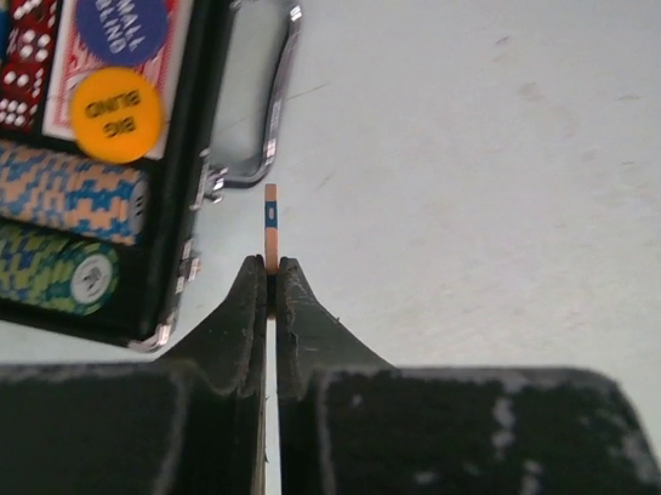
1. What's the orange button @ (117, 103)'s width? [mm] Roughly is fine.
48
